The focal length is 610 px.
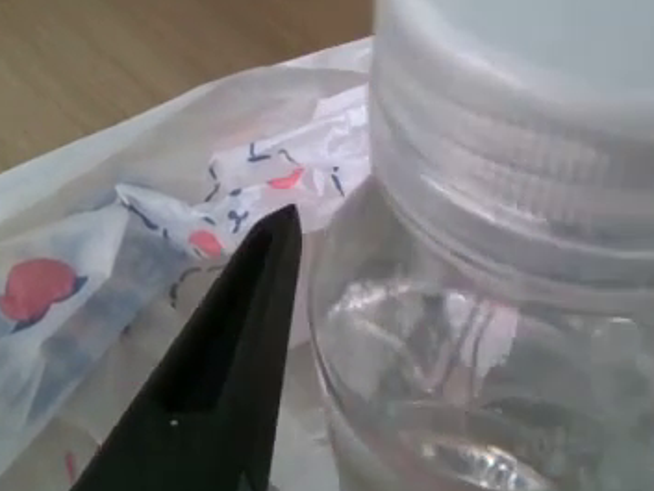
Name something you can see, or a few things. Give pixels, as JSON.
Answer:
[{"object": "clear bottle", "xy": [541, 330]}]

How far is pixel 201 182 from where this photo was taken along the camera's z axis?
202mm

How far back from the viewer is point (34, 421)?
0.198 meters

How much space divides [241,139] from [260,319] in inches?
4.58

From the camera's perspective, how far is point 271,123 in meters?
0.196

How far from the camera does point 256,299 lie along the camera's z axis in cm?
9.7

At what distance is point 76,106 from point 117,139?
16.2 centimetres

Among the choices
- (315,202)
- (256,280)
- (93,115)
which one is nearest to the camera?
(256,280)

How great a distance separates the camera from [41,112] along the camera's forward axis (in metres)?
0.342

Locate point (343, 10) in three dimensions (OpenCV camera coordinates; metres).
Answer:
(0.011, -0.146, 0.379)

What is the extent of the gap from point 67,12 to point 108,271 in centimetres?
26.5

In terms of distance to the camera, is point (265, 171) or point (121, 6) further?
point (121, 6)

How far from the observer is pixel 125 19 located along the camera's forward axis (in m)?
0.393

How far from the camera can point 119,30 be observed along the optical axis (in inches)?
15.15

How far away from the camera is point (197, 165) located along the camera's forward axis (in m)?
0.202

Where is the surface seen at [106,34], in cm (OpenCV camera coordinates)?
(-13.0, -12.7, 38.5)

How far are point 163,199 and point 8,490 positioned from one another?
0.330ft

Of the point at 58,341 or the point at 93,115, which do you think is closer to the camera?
the point at 58,341
